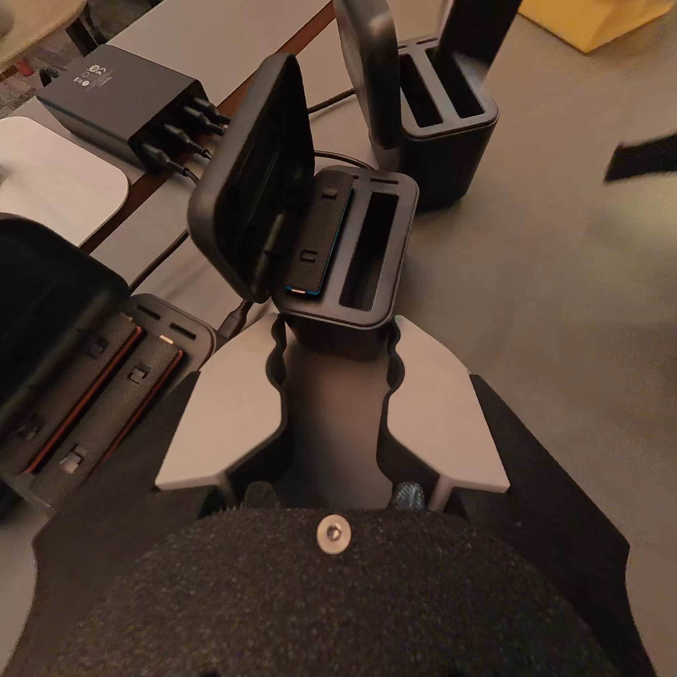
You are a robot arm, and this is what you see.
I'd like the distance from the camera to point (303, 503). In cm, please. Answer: I'd say 12.8 centimeters.
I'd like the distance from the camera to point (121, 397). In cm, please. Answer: Close to 9.4 centimeters.
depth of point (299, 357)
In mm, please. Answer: 152 millimeters or so.
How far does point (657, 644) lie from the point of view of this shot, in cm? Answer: About 10.4 centimeters from the camera.
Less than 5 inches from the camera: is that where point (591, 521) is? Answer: yes
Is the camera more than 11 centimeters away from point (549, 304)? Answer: yes
